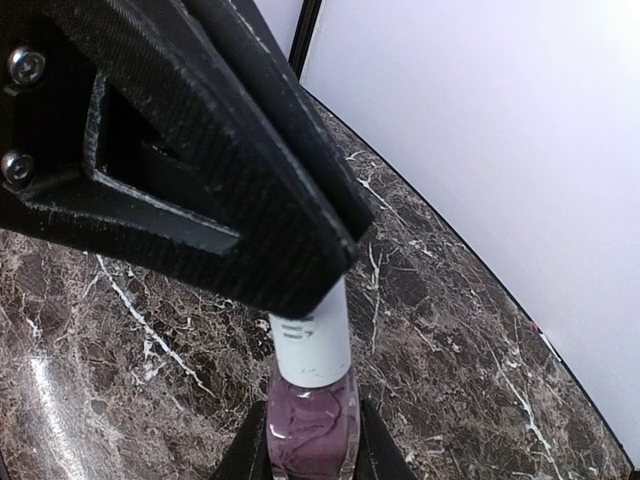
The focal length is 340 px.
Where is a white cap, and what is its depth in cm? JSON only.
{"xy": [312, 344], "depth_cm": 6.5}
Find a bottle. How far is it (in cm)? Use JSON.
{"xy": [314, 402], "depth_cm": 6.7}
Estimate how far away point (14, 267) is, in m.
0.32
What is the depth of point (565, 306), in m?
0.46
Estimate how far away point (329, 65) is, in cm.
71.2
